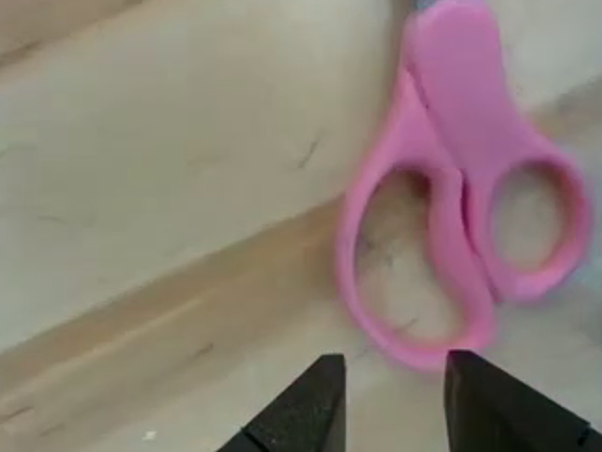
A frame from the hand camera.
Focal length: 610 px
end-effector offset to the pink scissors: 13 millimetres right; 39 millimetres up; 24 millimetres forward
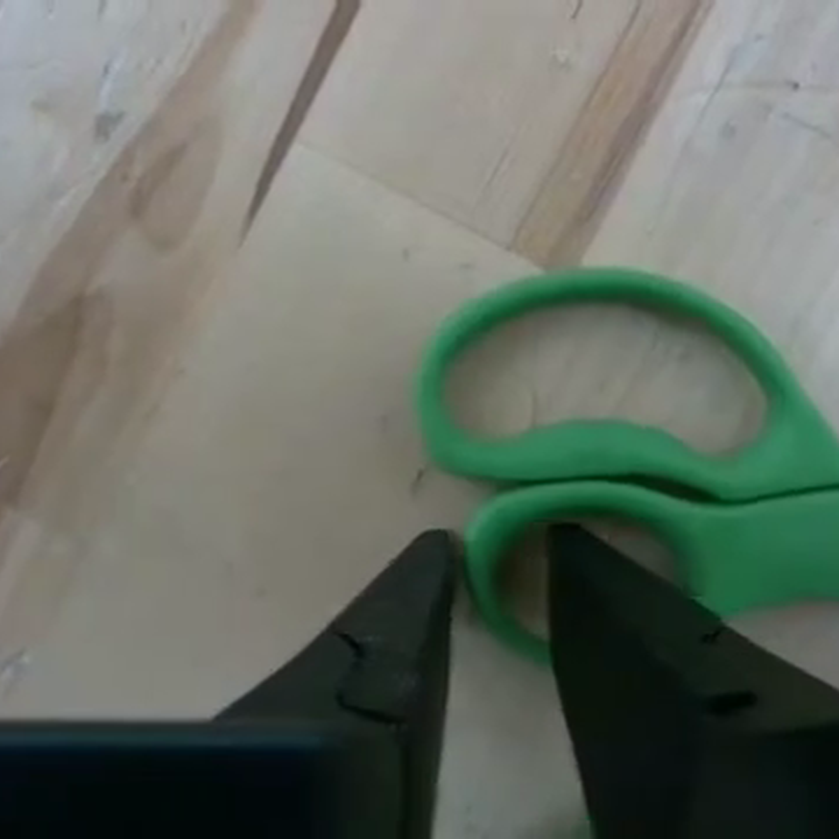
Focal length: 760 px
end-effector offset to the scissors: 38 millimetres right; 8 millimetres up; 4 millimetres back
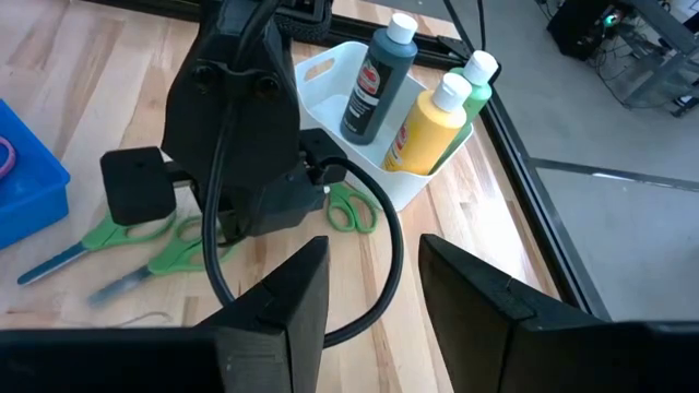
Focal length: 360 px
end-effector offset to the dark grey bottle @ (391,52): 33 millimetres right; 65 millimetres up; 289 millimetres forward
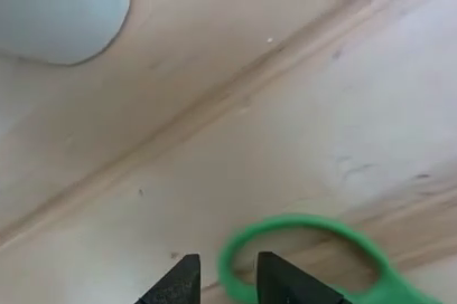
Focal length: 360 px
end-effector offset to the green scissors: 51 millimetres right; 10 millimetres down; 2 millimetres back
